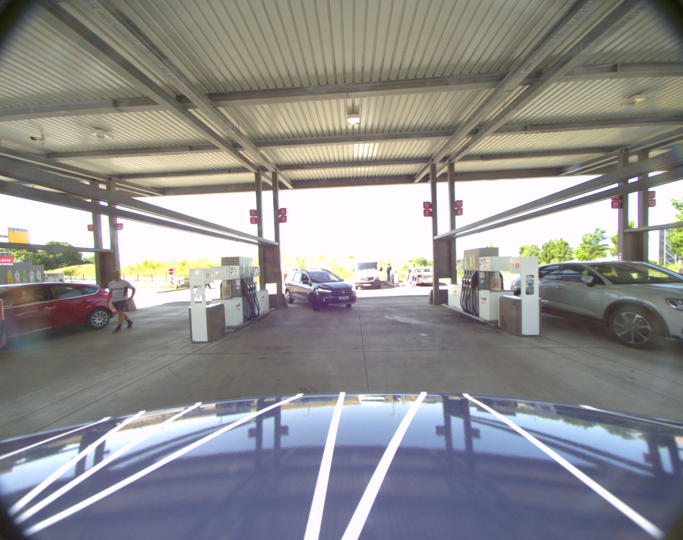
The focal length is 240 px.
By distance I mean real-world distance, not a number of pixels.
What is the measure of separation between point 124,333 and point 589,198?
10.9m

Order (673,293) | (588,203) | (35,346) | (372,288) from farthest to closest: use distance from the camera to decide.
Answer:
(372,288), (35,346), (673,293), (588,203)

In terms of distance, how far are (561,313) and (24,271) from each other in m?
15.0

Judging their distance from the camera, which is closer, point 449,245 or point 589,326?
point 589,326

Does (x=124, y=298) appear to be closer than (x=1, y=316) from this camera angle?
No

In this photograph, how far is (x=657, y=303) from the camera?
383 cm

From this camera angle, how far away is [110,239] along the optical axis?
9.92 metres

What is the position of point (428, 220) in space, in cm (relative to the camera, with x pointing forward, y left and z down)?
(931, -331, -201)

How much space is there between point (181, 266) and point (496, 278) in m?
57.7

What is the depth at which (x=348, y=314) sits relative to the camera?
29.9ft

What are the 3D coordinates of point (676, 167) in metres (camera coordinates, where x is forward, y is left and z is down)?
(2.27, -3.16, -1.00)

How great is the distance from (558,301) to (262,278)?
9201mm

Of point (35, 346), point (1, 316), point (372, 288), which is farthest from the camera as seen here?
point (372, 288)

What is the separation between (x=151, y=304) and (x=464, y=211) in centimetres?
1689

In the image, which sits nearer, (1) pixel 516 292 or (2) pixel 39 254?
(1) pixel 516 292

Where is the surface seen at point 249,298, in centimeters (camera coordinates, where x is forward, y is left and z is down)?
(715, 278, 77)

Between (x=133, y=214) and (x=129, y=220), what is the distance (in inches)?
4.5

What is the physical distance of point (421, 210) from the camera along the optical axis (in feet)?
30.7

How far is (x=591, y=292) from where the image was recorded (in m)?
4.93

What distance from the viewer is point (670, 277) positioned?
15.7ft

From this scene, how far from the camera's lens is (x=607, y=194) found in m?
2.89

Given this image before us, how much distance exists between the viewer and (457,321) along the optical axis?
23.8ft

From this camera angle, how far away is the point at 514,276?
16.5ft
